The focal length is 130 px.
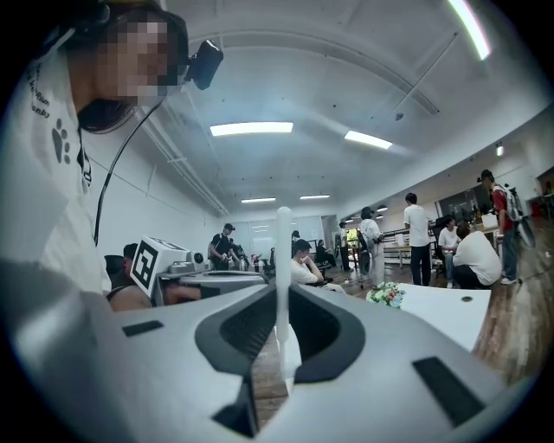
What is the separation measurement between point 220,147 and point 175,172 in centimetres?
128.4

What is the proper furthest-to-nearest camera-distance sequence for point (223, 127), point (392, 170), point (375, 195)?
point (375, 195), point (392, 170), point (223, 127)

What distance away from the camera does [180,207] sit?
278.8cm

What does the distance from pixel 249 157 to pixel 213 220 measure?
2.75 meters

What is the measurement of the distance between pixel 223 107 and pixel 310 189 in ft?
15.54

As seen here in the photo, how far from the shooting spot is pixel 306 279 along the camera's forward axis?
1481 millimetres

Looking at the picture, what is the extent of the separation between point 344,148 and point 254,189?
3649 millimetres

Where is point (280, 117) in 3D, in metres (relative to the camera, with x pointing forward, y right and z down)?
(2.326, 0.034, -2.139)

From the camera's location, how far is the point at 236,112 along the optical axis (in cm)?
208.3

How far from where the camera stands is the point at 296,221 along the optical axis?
5.63m

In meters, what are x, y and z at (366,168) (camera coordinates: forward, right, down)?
(4.176, 3.259, -1.915)

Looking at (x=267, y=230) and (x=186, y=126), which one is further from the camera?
(x=267, y=230)

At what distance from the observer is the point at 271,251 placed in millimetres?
5215

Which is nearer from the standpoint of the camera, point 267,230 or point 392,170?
point 392,170

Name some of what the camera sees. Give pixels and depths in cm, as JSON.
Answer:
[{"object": "flowers", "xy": [385, 294], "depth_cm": 37.9}]

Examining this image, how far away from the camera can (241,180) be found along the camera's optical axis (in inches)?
186.10

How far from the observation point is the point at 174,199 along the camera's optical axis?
256.7 cm

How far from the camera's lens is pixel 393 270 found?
2.81m
